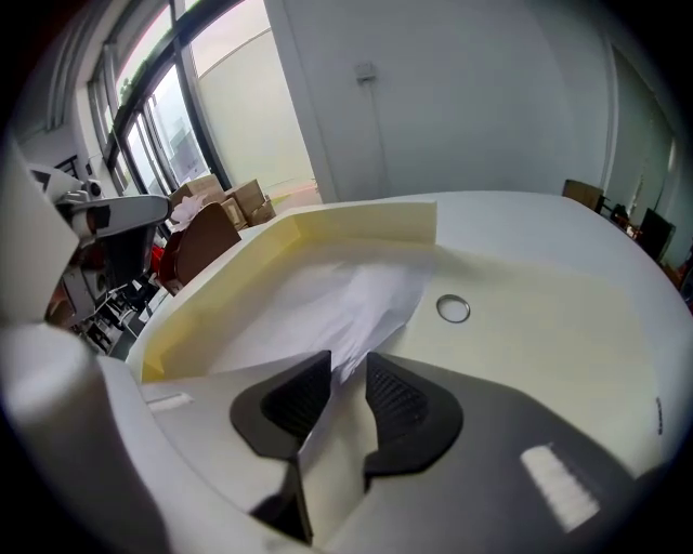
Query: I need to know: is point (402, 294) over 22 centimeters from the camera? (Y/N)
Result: N.
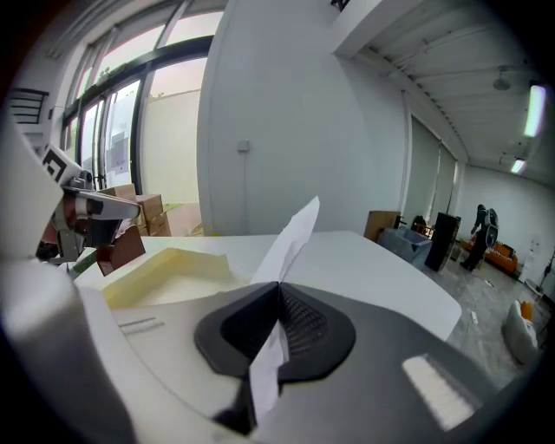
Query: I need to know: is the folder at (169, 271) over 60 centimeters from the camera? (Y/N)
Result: N.
